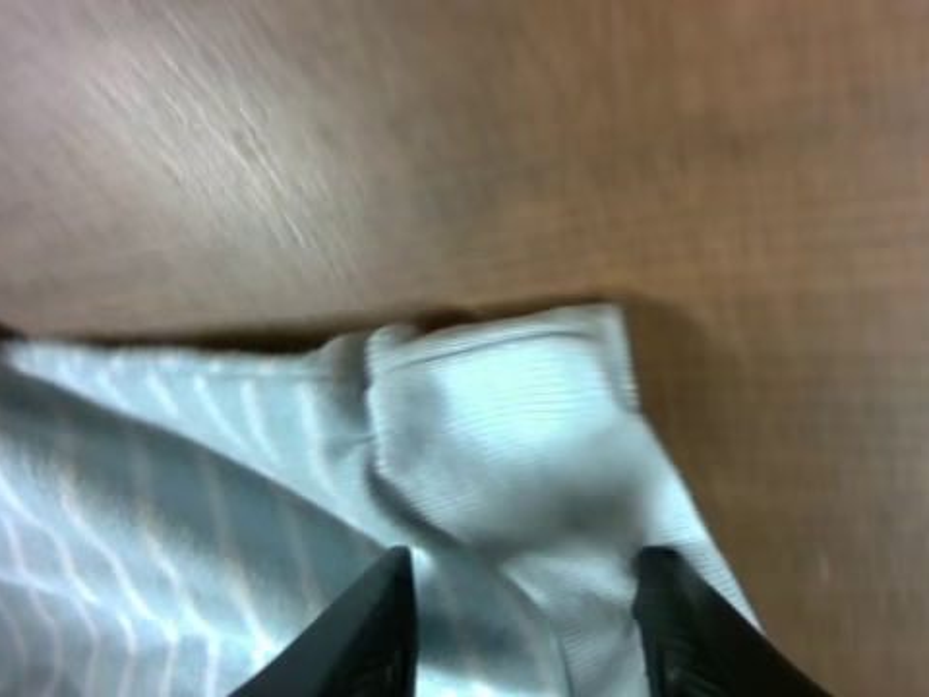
**gripper has to go right for the garment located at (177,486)? Answer yes or no.**
no

**In the tool frame, where vertically is the garment compared with the gripper's line of pointing? Give it in cm.**
0.6 cm up in the tool frame.

**Distance the end effector must still advance to draw even with the garment? Give it in cm.**
The garment: 1.4 cm.

